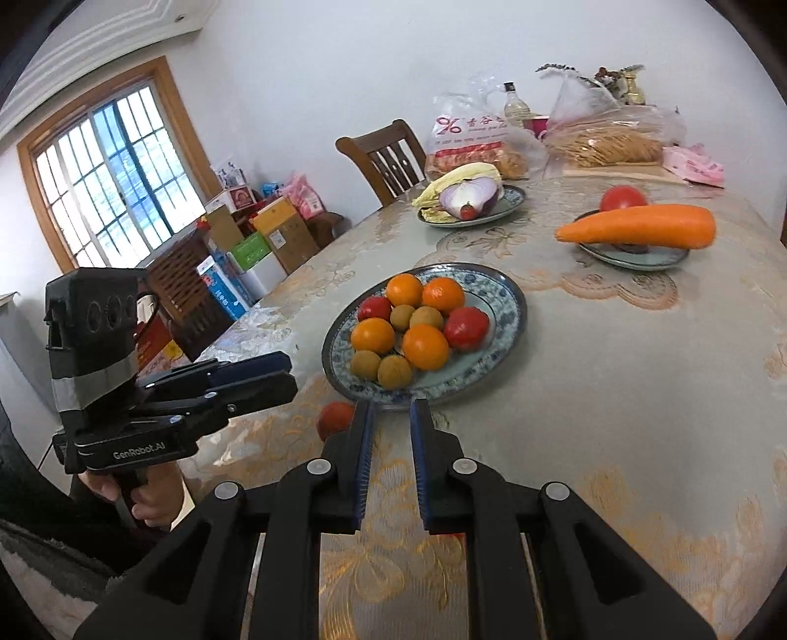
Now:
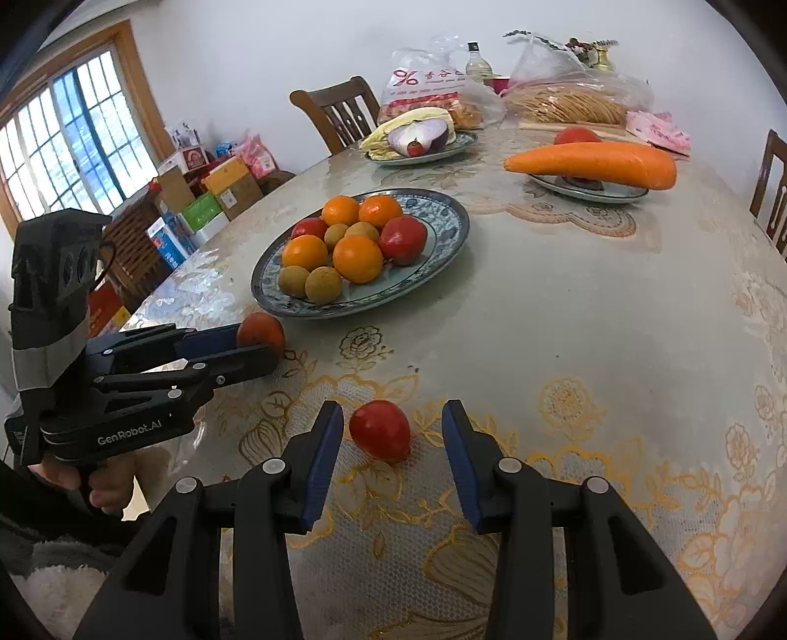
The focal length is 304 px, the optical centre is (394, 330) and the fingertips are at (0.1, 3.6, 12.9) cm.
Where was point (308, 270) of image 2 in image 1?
[379, 355]
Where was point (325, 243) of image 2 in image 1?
[392, 325]
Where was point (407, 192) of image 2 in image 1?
[465, 267]
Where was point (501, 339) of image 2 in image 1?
[553, 428]
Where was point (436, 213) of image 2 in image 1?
[494, 292]
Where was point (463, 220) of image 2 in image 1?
[520, 304]
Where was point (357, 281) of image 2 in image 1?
[426, 369]
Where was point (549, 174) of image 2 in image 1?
[598, 242]
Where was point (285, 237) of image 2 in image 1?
[349, 310]
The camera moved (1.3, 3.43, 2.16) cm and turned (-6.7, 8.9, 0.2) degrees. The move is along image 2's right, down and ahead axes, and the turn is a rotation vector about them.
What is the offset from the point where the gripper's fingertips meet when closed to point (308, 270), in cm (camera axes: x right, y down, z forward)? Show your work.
Same point in image 1: (379, 355)
Lens distortion: small
Corrected for the turn = (379, 355) rotated by (6.7, -8.9, -0.2) degrees = (331, 320)
Disparity in y = 320 - 270 = 50 px
Pixels from centre = 320 - 330 = -10 px
Depth = (focal length * move down - pixels from centre * move ahead) / disparity = (304 * 3.43 - (-10) * 2.16) / 50 = (1042.72 - (-21.6)) / 50 = 1064.32 / 50 = 21.3 cm
Right of the camera ~ -6.3 cm
Down from the camera ~ -4.4 cm
From the fingertips = (right, down, depth) - fingertips = (-6.3, -4.4, 21.3) - (0.1, 3.6, 12.9) = (-6.4, -8.0, 8.4) cm
Would closing now pinch that exact spot? no
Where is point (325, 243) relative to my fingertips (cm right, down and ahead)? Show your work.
Same point in image 1: (392, 325)
Lens distortion: too large to triangulate
Depth by eye ~ 23.0 cm
Right of the camera ~ -5.4 cm
Down from the camera ~ -6.9 cm
From the fingertips = (right, down, depth) - fingertips = (-5.4, -6.9, 23.0) - (0.1, 3.6, 12.9) = (-5.5, -10.5, 10.1) cm
Would closing now pinch that exact spot? no
